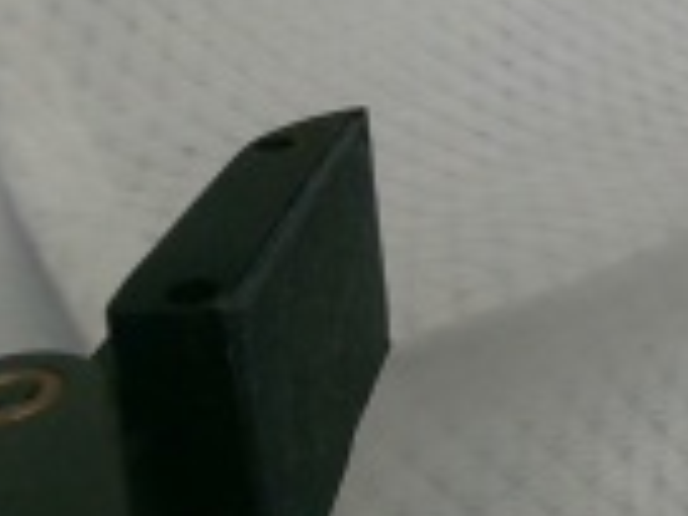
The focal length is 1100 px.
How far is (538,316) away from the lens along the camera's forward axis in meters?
0.179

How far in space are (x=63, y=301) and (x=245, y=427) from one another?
3.76 inches

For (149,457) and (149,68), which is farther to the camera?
(149,68)

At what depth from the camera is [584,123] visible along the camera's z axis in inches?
7.71

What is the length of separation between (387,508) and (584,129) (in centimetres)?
7.7

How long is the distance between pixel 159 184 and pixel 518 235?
0.057m

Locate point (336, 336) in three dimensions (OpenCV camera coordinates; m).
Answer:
(0.000, 0.007, 0.101)

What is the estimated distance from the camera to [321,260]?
9.7 cm

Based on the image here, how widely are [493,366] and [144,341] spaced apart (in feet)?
0.331

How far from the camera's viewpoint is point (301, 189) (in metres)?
0.095

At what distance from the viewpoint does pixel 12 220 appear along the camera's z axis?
0.577 feet

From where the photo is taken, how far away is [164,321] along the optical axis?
0.262 feet

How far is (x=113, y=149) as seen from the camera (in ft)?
0.600

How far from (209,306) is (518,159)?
12.0 centimetres

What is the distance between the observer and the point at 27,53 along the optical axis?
18.8 cm

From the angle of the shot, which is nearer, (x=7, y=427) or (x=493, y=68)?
(x=7, y=427)

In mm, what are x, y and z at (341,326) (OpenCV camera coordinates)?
(0, 6, 103)

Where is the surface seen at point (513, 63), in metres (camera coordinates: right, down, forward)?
(0.031, -0.036, 0.200)

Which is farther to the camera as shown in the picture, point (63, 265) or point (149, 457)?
point (63, 265)

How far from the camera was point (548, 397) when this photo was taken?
0.173 metres

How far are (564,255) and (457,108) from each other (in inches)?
1.28
